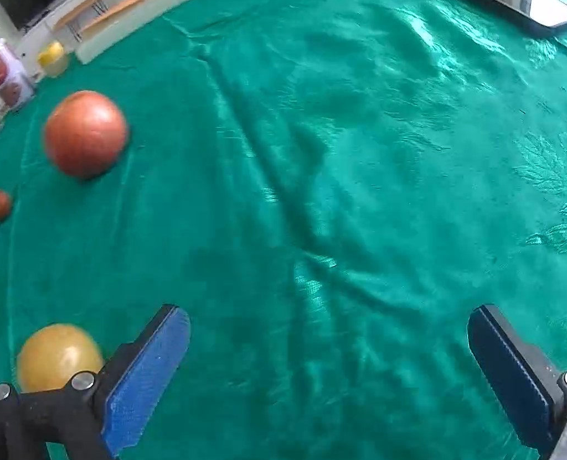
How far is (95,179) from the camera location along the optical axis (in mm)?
233

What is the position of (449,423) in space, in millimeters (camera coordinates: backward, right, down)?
(-103, 60, 76)

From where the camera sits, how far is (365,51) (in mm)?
212

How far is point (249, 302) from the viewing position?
0.498 ft

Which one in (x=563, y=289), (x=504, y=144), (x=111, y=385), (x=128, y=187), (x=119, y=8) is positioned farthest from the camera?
(x=119, y=8)

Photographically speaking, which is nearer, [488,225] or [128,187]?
[488,225]

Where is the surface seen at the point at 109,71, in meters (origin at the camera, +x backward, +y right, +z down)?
(-0.331, -0.210, -0.180)

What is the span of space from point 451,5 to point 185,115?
0.795 ft

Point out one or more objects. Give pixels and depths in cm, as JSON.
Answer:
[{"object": "apple", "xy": [85, 134], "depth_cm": 19.9}, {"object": "yellow-green fruit", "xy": [56, 356], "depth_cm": 12.6}]

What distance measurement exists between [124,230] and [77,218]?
59mm

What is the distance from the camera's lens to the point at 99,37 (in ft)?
1.187

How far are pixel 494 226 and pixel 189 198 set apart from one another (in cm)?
16.2

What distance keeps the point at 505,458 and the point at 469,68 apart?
0.220 metres

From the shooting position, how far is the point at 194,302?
160 millimetres

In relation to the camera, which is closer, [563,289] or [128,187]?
[563,289]

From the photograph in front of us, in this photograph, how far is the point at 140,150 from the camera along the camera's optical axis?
23.0 cm

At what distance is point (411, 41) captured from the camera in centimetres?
20.6

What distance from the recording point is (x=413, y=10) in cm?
22.6
